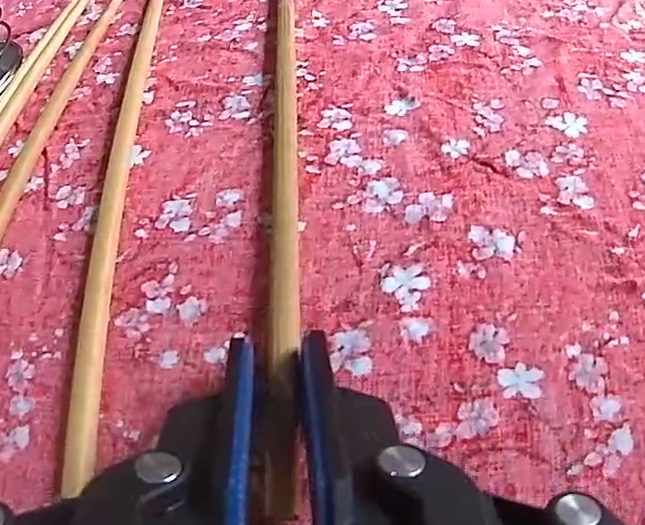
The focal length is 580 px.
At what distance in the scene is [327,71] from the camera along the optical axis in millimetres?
194

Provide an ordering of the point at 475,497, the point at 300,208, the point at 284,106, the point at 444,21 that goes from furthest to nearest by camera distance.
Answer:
the point at 444,21 > the point at 284,106 > the point at 300,208 > the point at 475,497

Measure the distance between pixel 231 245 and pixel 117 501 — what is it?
0.297 ft

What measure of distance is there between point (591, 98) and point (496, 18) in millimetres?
56

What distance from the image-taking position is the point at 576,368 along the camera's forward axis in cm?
12.1

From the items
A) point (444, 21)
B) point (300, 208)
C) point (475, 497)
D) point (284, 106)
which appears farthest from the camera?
point (444, 21)

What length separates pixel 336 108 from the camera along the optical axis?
0.591 feet

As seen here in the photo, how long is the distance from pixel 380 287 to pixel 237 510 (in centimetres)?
7.5

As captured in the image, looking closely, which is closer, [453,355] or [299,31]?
[453,355]

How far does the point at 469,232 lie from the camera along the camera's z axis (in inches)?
5.74

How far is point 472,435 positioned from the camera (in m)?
0.116

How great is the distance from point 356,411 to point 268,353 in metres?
0.036

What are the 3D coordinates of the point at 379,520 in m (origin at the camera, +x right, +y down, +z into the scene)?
(0.009, 0.037, 0.076)

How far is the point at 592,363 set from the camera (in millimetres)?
121

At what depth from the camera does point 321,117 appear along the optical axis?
0.178 meters

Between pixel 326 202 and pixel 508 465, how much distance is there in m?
0.084

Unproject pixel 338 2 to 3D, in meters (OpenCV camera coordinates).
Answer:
(0.008, -0.106, 0.219)

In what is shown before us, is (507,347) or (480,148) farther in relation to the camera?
(480,148)

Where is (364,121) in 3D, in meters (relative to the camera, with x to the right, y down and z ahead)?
(0.013, -0.044, 0.175)

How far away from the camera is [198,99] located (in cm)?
19.3

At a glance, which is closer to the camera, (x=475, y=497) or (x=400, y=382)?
(x=475, y=497)

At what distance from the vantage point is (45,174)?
18.3cm

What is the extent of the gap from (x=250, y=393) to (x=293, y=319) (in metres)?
0.033
